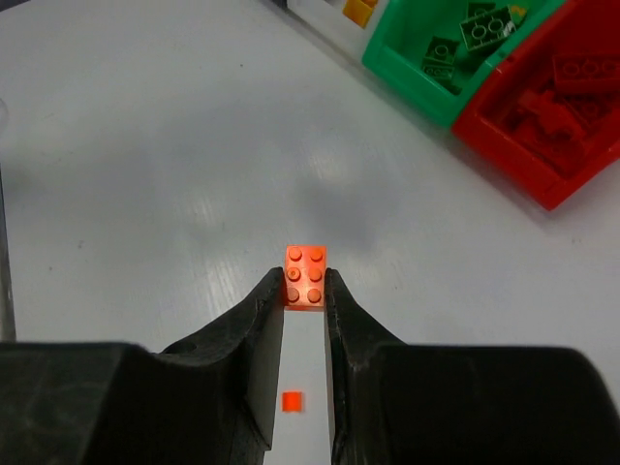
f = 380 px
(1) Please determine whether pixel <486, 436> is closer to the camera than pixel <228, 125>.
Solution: yes
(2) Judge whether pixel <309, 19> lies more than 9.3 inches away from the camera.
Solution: yes
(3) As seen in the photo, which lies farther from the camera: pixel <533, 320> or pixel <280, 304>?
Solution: pixel <533, 320>
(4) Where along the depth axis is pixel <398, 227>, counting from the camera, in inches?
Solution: 14.8 inches
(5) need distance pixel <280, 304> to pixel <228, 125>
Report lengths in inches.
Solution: 14.5 inches
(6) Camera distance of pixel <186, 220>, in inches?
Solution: 15.9 inches
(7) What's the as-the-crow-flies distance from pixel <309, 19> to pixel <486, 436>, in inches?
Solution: 18.5 inches
